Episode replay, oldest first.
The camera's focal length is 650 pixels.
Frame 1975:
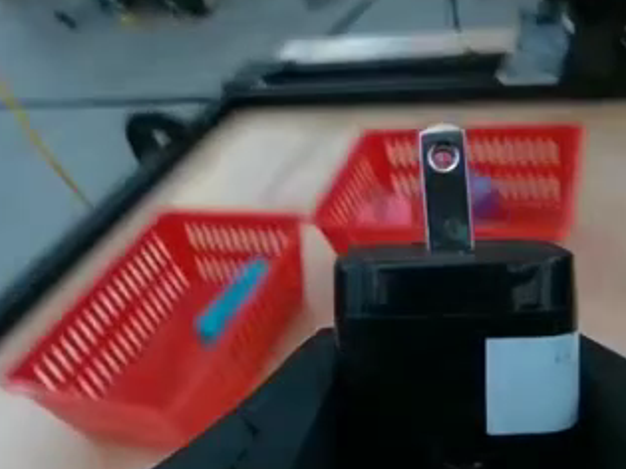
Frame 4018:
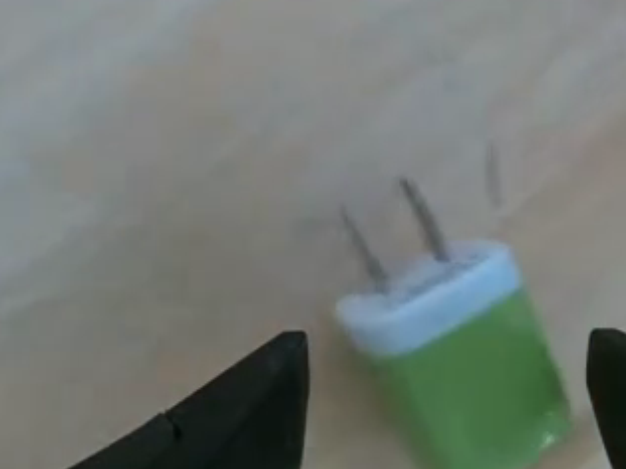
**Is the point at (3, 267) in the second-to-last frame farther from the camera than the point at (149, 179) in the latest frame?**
Yes

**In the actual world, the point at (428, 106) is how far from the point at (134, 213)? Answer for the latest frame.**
6 cm

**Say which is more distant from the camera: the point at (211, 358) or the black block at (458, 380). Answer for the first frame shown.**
The point at (211, 358)

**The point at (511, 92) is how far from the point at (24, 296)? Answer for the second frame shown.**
11 cm

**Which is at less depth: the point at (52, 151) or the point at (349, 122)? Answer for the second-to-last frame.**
The point at (349, 122)

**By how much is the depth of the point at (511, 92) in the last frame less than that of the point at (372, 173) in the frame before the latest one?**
31 cm

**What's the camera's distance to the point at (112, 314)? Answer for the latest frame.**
12 cm

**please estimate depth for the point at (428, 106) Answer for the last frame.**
14 cm

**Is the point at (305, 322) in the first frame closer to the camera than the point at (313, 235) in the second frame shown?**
No

